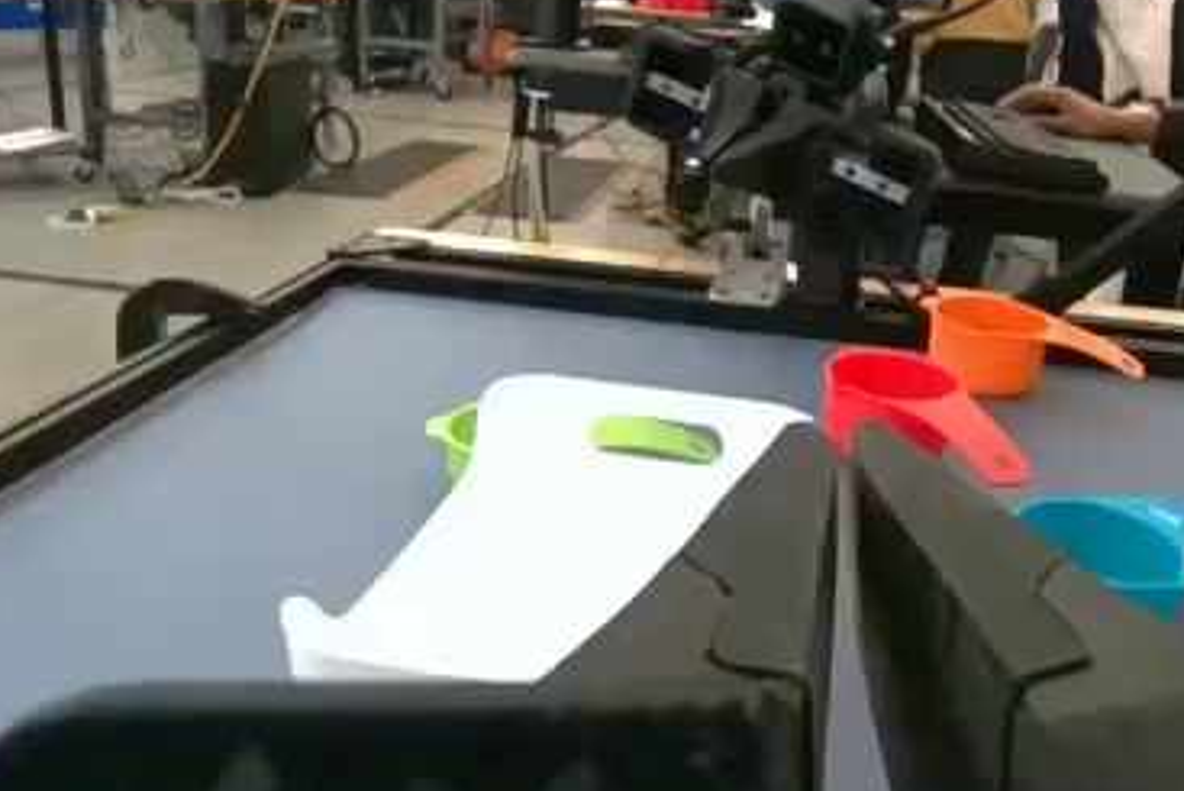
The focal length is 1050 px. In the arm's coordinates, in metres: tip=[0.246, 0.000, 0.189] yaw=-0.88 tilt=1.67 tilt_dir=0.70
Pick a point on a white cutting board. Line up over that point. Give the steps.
White cutting board: pixel (562, 540)
Going straight down, the gripper lands: below the image
Error right in the image ≈ -0.068 m
Error up in the image ≈ 0.281 m
Image right, in the arm's axes = (cos(yaw), sin(yaw)) = (cos(-0.88), sin(-0.88)) = (0.637, -0.771)
Image up, in the arm's axes = (-sin(yaw), cos(yaw)) = (0.771, 0.637)
Move = error right × image right + error up × image up = -0.068 × (0.637, -0.771) + 0.281 × (0.771, 0.637) = (0.173, 0.231) m
Goal = tip + move = (0.246, 0.000) + (0.173, 0.231) = (0.419, 0.231) m
Length of the move = √(0.173² + 0.231²) = 0.289 m
Already lined up (within 0.02 m)? 0.289 ≥ 0.02, so no
